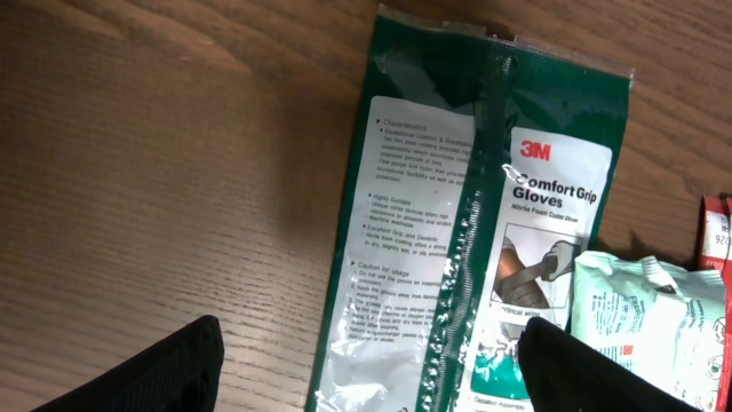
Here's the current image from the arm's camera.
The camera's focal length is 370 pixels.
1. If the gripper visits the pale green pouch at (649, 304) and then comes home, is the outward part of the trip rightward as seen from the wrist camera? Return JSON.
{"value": "yes"}
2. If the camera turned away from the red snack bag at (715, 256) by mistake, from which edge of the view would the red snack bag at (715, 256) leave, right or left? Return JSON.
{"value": "right"}
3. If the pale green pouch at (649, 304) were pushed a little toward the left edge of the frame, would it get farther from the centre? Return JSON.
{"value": "no"}
